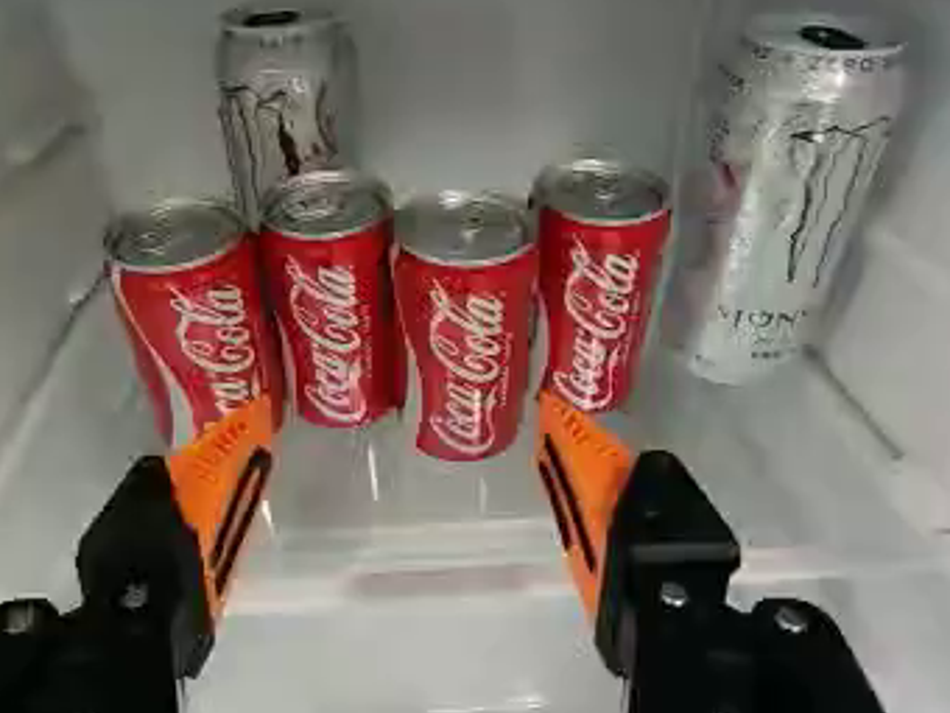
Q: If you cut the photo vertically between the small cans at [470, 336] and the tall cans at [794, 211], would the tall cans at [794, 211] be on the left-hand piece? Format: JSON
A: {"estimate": "no"}
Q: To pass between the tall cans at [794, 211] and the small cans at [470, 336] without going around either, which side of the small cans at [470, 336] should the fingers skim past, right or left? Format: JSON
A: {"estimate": "right"}
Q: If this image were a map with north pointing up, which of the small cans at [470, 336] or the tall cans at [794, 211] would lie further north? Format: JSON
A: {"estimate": "the tall cans"}
